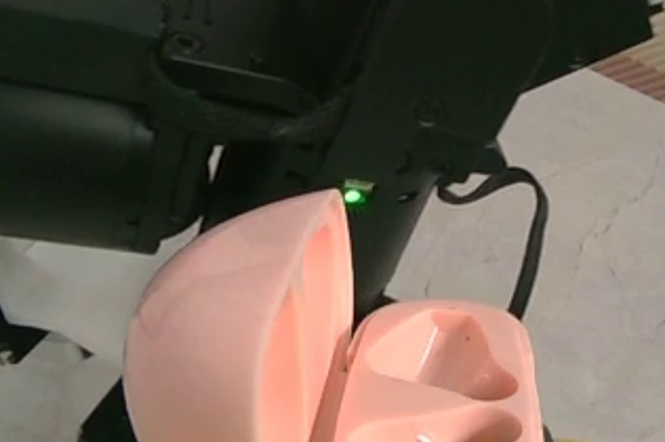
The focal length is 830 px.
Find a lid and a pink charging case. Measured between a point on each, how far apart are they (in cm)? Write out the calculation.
Lid: at (238, 329), depth ≈ 6.8 cm
Pink charging case: at (407, 424), depth ≈ 7.6 cm
Offset in the image plane ≈ 1.7 cm
Depth offset = 7.6 - 6.8 = 0.8 cm
Total distance = √(offset in the image plane² + depth offset²) = √(1.7² + 0.8²) = 1.9 cm
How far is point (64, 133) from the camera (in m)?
0.174
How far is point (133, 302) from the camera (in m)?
0.251
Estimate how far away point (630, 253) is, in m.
0.525
